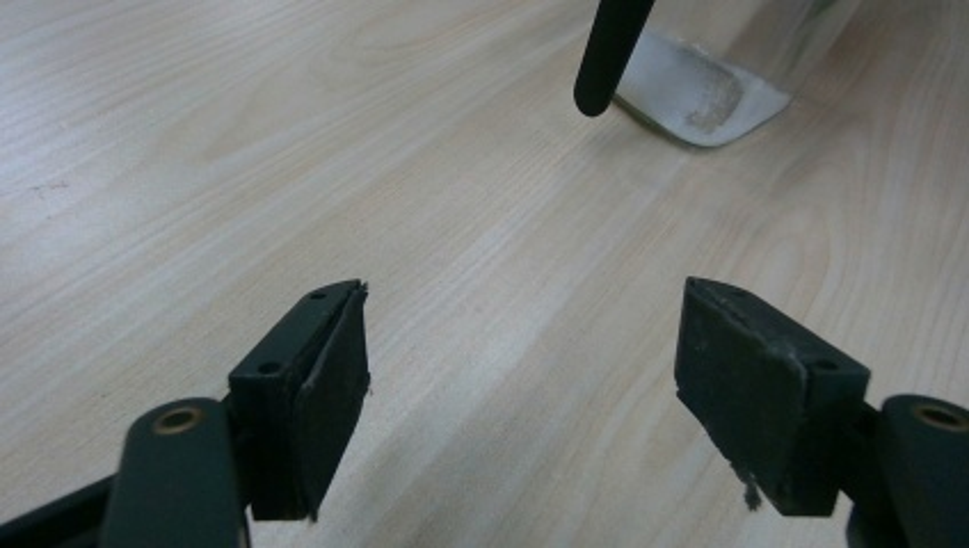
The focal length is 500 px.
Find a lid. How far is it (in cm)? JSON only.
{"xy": [613, 53], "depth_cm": 16.1}
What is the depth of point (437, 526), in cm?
11.5
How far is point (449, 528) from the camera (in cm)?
11.5
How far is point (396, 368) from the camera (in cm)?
13.7
